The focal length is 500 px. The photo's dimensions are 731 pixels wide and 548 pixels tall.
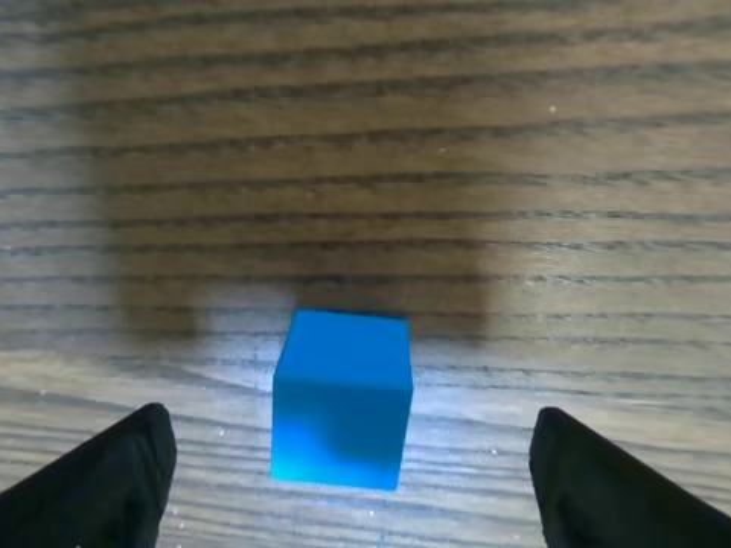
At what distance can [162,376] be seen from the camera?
0.121 metres

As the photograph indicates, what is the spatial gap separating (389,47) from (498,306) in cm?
5.9

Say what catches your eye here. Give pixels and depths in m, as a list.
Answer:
- blue cube [341, 398]: 0.092 m

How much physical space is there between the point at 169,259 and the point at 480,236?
6.8 centimetres

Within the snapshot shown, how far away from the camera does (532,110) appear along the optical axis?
99 millimetres

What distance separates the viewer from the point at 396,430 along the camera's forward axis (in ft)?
0.308

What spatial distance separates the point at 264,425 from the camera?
0.126 meters

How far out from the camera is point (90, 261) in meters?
0.111

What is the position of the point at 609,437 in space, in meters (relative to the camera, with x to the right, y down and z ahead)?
(0.061, 0.041, 0.126)

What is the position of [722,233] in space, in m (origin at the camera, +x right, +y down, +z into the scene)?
(0.075, -0.008, 0.107)

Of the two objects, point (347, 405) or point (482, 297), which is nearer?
point (347, 405)

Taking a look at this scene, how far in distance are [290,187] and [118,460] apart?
2.33 inches

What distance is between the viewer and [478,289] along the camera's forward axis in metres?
0.112

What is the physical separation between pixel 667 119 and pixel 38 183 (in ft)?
0.429

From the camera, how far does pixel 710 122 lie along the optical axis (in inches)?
3.91

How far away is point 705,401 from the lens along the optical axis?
0.121 meters
